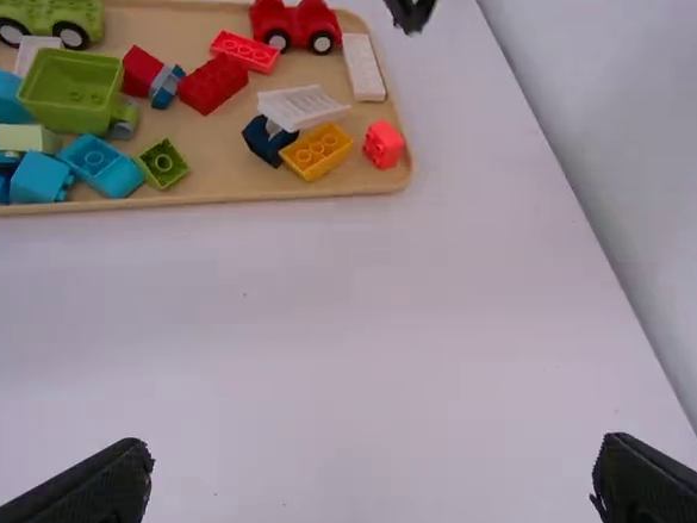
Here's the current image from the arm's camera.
The fingertips would come level with the small green brick near [161, 163] after a forward move of 330 millimetres.
In the photo, the yellow block near [319, 149] is found to the left of the gripper.
Aligning the TCP with the small green brick near [161, 163] requires a shift to the left.
For the fingertips to be even with the yellow block near [319, 149], the arm must advance 372 millimetres.
